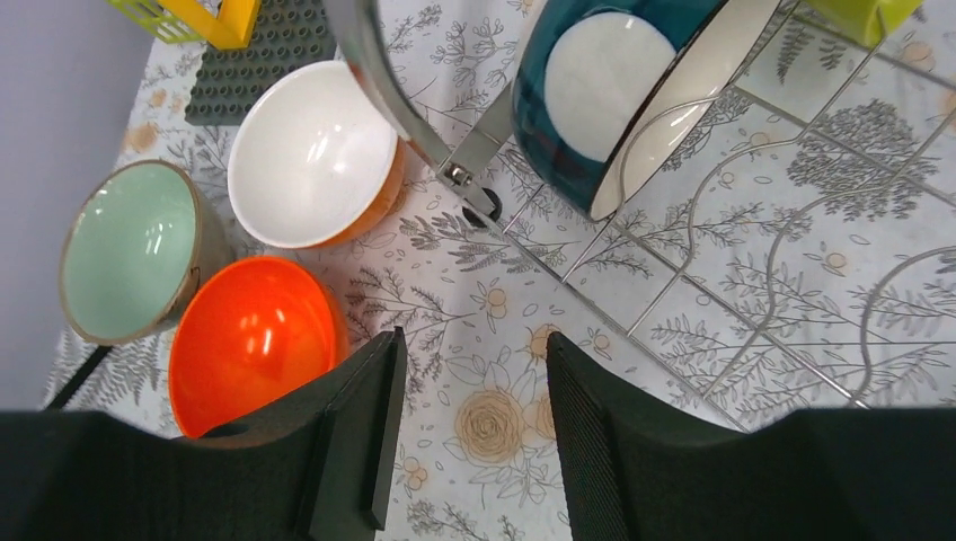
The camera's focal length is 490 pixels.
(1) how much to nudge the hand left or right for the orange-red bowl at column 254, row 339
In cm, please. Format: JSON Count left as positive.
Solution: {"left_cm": 13.4}
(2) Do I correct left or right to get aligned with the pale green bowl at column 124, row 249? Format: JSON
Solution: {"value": "left"}
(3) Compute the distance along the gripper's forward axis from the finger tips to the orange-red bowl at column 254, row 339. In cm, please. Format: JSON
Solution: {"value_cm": 7.5}
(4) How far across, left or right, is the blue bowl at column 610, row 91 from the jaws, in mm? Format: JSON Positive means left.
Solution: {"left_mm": -40}
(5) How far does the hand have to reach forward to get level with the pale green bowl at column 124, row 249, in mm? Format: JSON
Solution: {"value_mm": 146}
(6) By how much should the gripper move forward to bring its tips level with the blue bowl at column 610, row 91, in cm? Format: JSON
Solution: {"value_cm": 5.0}
